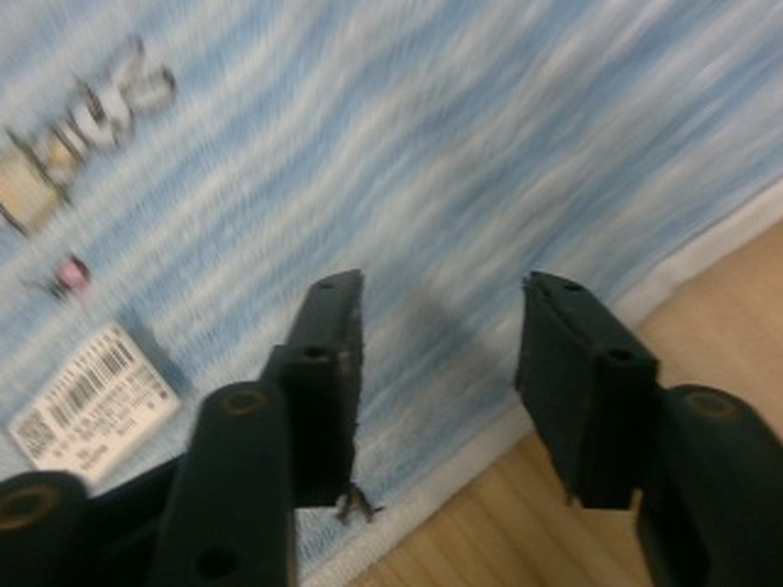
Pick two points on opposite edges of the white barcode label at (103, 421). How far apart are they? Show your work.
Actual span ≈ 2.6 cm
Endpoints: (57, 375), (131, 449)
Apparent span = √((131 − 57)² + (449 − 375)²) = 105 px
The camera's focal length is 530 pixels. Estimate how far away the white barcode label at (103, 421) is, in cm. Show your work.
Depth = focal length × actual span / apparent span = 530 × 2.6 / 105 = 13.1 cm
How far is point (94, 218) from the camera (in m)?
0.13
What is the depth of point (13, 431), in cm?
13.0
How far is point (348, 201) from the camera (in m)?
0.13
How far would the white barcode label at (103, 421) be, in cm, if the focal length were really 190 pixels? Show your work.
Depth = focal length × actual span / apparent span = 190 × 2.6 / 105 = 4.7 cm
